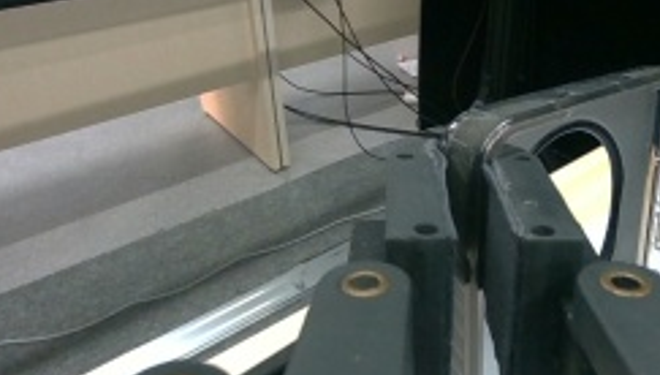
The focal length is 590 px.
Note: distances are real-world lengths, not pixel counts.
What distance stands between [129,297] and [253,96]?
26.72 inches

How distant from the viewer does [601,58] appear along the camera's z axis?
128.4 cm

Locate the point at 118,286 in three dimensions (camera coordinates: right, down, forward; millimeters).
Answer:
(-513, 241, 1550)

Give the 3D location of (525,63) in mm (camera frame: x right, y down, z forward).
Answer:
(515, -325, 1484)

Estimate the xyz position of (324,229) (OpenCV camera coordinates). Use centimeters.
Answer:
(-0.9, 11.4, 165.6)

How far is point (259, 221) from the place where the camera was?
171.3cm

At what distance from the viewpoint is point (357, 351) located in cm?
6.1

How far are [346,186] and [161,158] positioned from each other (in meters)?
0.648

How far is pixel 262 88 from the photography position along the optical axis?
177.2cm

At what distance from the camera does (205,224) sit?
5.673ft

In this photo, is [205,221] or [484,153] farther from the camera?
[205,221]

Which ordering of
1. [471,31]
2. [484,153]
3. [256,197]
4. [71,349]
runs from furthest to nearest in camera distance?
[256,197] → [471,31] → [71,349] → [484,153]

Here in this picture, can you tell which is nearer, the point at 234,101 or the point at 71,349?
the point at 71,349

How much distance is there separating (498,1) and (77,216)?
132.3 cm

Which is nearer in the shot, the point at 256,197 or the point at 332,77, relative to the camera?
the point at 256,197

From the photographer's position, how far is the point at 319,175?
187.5 centimetres

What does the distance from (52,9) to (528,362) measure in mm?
1521

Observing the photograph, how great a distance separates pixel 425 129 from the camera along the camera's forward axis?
175.2 cm

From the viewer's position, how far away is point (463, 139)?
108mm

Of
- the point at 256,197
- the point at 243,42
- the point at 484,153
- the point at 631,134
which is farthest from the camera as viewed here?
the point at 256,197

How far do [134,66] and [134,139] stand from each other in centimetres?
65.2

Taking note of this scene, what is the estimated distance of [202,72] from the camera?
5.398ft

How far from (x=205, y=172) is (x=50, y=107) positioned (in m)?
0.551
